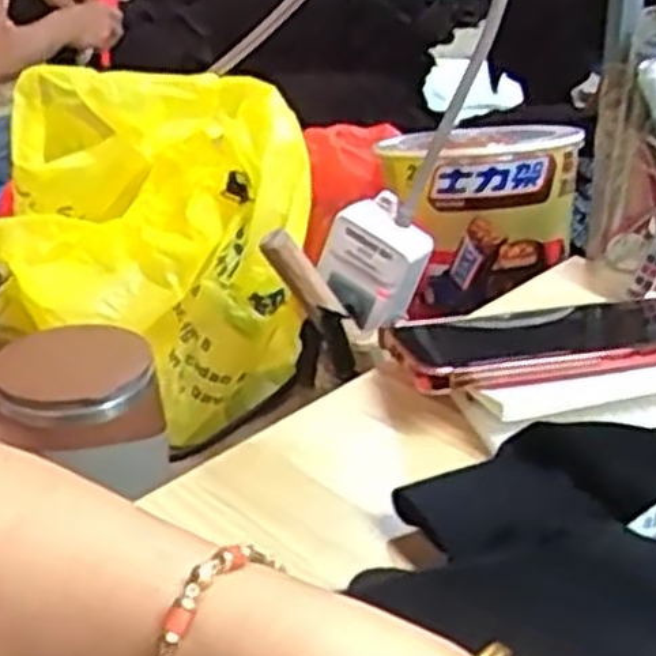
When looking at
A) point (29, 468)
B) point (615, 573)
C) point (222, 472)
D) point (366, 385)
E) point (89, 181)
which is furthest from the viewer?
point (89, 181)

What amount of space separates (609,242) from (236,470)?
27.8 centimetres

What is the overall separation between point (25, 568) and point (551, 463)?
8.67 inches

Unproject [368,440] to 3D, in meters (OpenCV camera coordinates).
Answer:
(0.018, 0.051, 0.469)

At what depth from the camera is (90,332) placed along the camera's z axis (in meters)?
0.630

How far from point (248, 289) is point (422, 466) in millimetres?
260

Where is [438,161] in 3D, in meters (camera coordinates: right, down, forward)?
(0.073, -0.110, 0.681)

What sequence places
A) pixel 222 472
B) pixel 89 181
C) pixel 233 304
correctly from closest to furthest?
pixel 222 472 < pixel 233 304 < pixel 89 181

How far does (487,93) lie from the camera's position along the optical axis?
2.299 meters

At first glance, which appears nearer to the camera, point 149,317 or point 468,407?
point 468,407

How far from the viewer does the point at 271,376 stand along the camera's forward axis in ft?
2.541

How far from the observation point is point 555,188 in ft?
2.289

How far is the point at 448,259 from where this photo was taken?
70.8 cm

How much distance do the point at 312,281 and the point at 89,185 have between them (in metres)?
0.233

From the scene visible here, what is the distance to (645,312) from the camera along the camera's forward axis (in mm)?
557

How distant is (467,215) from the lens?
2.263ft

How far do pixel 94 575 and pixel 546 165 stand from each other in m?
0.501

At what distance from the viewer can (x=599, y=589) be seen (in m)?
0.269

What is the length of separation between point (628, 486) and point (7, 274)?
1.595ft

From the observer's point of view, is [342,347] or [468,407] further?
[342,347]

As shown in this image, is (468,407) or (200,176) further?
(200,176)

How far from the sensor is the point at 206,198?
703 mm

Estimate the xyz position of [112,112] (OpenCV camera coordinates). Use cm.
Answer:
(-14.5, -14.5, 71.4)
